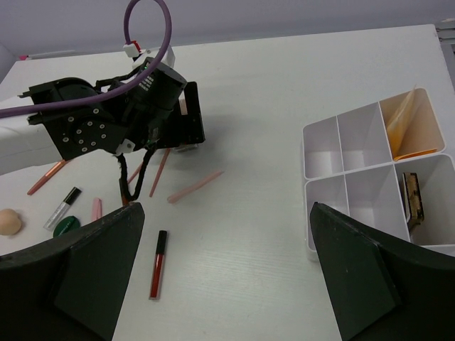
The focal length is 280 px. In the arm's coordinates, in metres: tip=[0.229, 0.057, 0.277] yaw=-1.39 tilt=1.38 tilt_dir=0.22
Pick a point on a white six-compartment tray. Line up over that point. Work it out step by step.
White six-compartment tray: at (321, 153)
Spot straight below the gripper: (271, 282)
Gap right in the picture ≈ 0.100 m
Gap up in the picture ≈ 0.196 m
Picture right, in the arm's axes = (cos(yaw), sin(yaw)) = (cos(-1.39), sin(-1.39)) = (0.180, -0.984)
Picture up, in the arm's axes = (-sin(yaw), cos(yaw)) = (0.984, 0.180)
Move = gap right × picture right + gap up × picture up = 0.100 × (0.180, -0.984) + 0.196 × (0.984, 0.180) = (0.211, -0.063) m
New position = tip + move = (0.229, 0.057) + (0.211, -0.063) = (0.440, -0.006) m
Distance to move = √(0.211² + (-0.063)²) = 0.220 m
Lined up before moving (within 0.02 m)? 0.220 ≥ 0.02, so no
